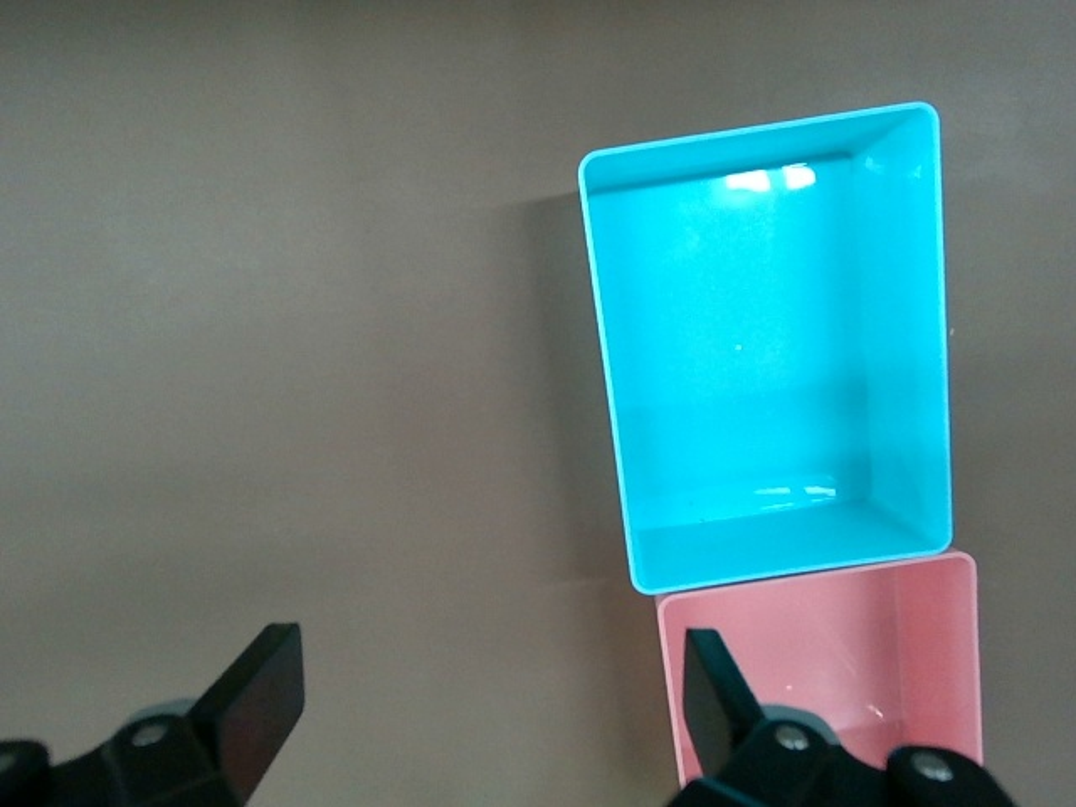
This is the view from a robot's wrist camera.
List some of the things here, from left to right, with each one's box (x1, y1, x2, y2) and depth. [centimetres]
blue plastic bin: [580, 103, 952, 593], 54.9 cm
pink plastic bin: [657, 551, 982, 783], 59.8 cm

